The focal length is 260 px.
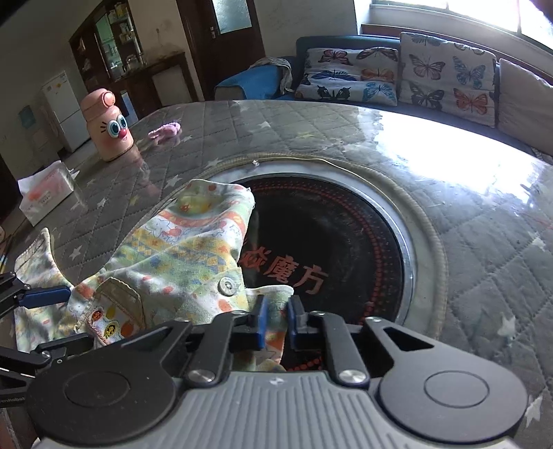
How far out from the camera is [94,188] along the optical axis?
1.210ft

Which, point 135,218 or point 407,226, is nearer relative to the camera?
point 407,226

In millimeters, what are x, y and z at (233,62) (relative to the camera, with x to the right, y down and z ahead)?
(-429, -1758, 2081)

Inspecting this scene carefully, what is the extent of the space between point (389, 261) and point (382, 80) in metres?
1.509

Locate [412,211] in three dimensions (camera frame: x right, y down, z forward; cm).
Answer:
(12.6, -2.7, 21.4)

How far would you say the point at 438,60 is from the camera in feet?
3.144

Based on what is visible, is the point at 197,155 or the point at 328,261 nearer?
the point at 328,261

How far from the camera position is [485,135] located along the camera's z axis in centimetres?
91.4

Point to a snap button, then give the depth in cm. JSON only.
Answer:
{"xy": [226, 284], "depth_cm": 16.1}

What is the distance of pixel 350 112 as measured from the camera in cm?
38.1

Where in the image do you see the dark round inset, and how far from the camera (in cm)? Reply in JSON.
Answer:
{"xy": [331, 249], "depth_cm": 20.7}

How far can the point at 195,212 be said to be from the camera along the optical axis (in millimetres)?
260

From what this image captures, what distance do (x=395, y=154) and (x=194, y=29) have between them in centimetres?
268.6

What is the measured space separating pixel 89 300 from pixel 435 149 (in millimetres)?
435

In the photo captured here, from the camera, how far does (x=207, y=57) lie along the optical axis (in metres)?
2.100

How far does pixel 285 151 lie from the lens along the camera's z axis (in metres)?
0.316

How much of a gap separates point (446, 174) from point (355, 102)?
121.9 cm

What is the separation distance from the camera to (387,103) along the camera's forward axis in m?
1.175

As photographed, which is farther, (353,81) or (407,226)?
(353,81)
